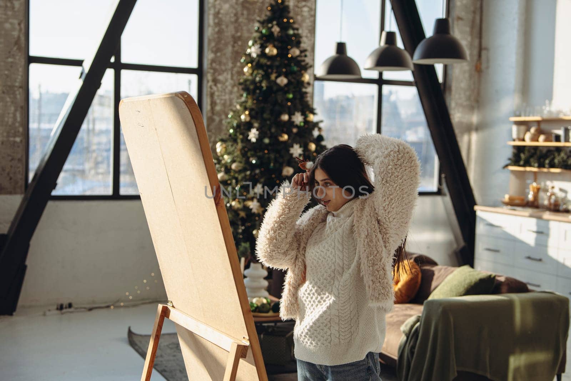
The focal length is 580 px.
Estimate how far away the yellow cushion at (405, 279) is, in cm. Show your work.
Edge pixels: (408, 259), (406, 303)
True size ≈ 33.9 cm
Size in pixels = √((408 − 406)² + (303 − 259)²) = 44 px
Distance = focal length × true size / size in pixels = 580 × 33.9 / 44 = 446.9 cm
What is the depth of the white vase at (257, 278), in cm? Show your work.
Edge pixels: (253, 262), (253, 298)
True size ≈ 25.0 cm
Size in pixels = 298 − 262 = 36 px
Distance = focal length × true size / size in pixels = 580 × 25.0 / 36 = 402.8 cm
